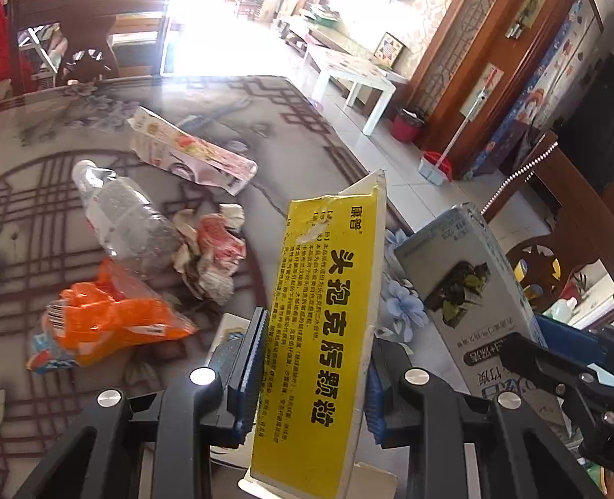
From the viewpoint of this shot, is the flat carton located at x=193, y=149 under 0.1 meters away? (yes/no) no
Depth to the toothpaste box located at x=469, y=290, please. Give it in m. 0.138
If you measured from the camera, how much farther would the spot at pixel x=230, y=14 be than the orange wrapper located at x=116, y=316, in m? 3.451
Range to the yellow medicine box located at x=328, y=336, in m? 0.094
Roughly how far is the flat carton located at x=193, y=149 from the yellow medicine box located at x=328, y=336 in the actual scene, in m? 0.282
